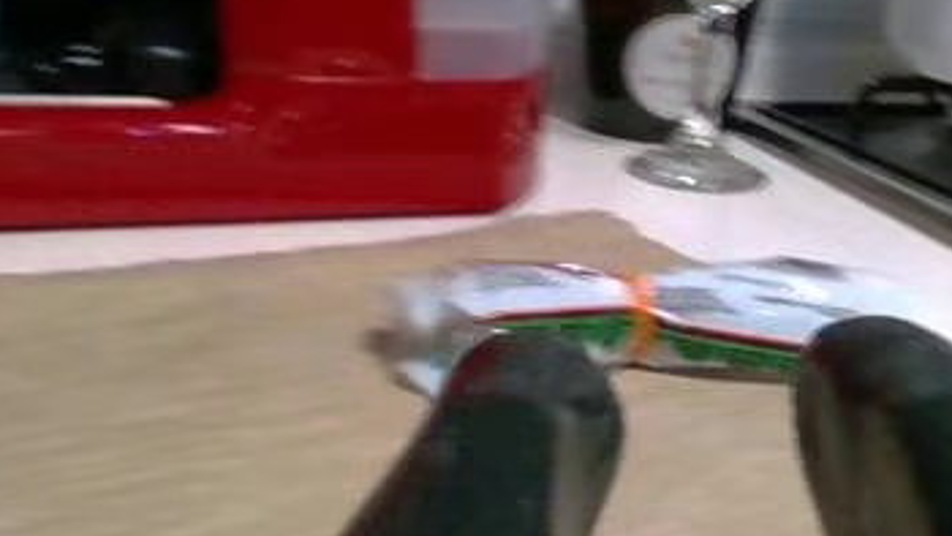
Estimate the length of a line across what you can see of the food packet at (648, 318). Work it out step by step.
Actual size ≈ 14.0 cm
Endpoints: (387, 333), (905, 305)
Size in pixels = sqrt((905 - 387)^2 + (333 - 305)^2) = 519 px
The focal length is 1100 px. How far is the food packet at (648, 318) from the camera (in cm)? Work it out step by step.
Depth = focal length * actual size / size in pixels = 1100 * 14.0 / 519 = 29.7 cm
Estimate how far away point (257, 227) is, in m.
0.39
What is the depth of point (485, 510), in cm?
6.8
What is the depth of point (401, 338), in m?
0.28
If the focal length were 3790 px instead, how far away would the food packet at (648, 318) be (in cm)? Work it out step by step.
Depth = focal length * actual size / size in pixels = 3790 * 14.0 / 519 = 102.2 cm
